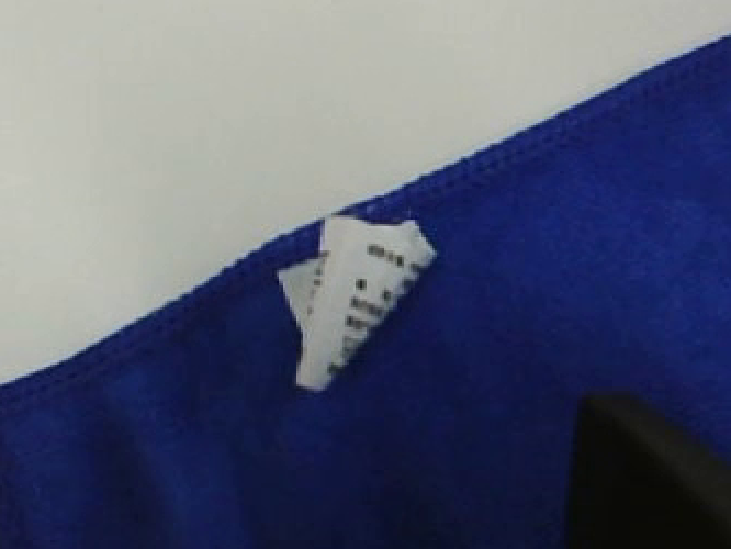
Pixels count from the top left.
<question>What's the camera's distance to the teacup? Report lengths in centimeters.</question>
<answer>not visible</answer>
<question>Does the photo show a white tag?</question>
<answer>yep</answer>
